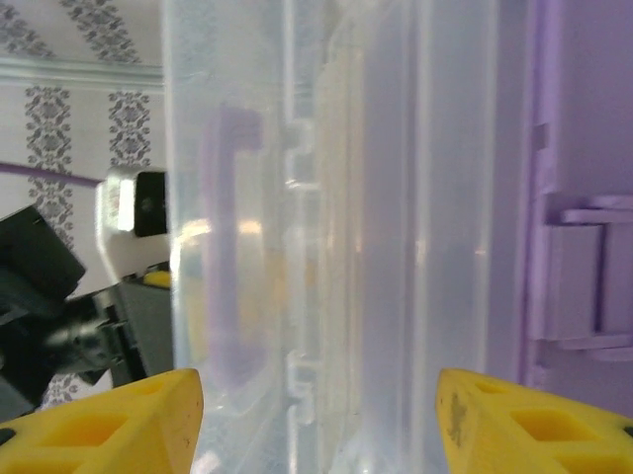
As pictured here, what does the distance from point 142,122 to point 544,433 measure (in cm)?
79.2

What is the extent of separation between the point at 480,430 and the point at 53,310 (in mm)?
280

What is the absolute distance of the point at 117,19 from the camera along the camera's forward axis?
1.811 feet

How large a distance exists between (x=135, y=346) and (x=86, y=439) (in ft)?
0.478

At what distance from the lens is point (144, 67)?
0.693 m

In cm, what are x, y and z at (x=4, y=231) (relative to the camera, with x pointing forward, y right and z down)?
(23.7, -19.3, -0.6)

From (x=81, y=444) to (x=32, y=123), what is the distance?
80.3 cm

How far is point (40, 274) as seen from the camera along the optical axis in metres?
0.251

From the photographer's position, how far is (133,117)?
2.359 ft

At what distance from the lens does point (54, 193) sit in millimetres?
688

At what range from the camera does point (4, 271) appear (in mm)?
238

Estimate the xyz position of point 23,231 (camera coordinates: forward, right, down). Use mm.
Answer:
(246, -188, -6)

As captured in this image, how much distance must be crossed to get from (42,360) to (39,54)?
607 mm

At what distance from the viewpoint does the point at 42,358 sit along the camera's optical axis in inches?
10.80

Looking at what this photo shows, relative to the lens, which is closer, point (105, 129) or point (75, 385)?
point (75, 385)

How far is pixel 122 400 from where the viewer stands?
7.4 centimetres

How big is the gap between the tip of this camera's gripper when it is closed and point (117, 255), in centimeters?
19.4

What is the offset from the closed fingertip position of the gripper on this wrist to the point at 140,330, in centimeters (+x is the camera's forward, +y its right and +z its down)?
(9.9, -8.8, 0.9)

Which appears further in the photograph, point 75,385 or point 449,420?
point 75,385

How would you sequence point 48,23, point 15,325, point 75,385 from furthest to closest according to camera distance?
1. point 75,385
2. point 48,23
3. point 15,325

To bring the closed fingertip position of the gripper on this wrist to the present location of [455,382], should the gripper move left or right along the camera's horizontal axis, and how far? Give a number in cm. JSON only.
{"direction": "right", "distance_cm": 2.9}

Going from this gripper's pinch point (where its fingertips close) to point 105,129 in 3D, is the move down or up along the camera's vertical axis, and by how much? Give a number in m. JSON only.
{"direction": "up", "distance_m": 0.240}

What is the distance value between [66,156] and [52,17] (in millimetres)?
236

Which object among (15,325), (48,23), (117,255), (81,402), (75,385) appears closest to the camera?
(81,402)

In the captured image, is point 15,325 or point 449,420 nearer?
point 449,420

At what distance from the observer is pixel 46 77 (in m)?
0.678

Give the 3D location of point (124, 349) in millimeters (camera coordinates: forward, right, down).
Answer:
(207, -103, 58)
